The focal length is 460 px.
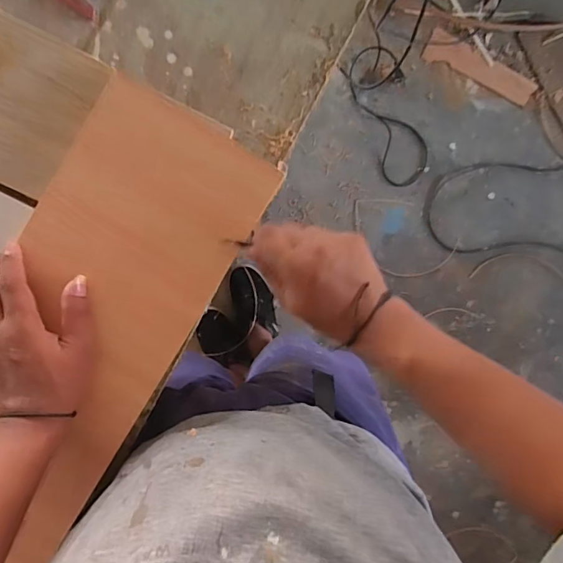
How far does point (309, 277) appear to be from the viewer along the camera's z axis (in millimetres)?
360

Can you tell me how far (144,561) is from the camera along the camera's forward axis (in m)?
0.24

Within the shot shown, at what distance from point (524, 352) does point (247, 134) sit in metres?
1.22

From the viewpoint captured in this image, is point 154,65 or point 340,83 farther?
point 340,83

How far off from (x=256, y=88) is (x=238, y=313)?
834 mm

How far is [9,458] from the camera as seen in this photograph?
336 millimetres

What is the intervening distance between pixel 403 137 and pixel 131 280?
1.04 meters

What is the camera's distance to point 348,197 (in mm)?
1255

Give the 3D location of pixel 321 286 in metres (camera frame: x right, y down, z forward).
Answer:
(0.031, 0.004, 0.361)

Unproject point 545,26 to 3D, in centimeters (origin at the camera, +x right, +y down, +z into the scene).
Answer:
(70.9, -68.6, 124.9)

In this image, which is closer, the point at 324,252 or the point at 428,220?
the point at 324,252

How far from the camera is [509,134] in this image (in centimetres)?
129.3

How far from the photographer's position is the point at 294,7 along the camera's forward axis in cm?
42.2

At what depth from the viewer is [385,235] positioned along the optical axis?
127.7cm

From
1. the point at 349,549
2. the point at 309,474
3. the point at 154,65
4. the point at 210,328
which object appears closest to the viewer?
the point at 349,549

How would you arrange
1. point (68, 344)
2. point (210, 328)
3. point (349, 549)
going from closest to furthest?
1. point (349, 549)
2. point (68, 344)
3. point (210, 328)

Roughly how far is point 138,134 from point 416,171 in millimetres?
1024

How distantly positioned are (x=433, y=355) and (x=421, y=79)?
1082 millimetres

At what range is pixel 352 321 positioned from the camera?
1.218 ft

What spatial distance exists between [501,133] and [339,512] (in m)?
1.26

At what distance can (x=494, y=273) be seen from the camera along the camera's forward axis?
129.4 cm

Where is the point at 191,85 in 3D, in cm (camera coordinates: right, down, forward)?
(-8.2, -17.9, 42.4)

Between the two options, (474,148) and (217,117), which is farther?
(474,148)
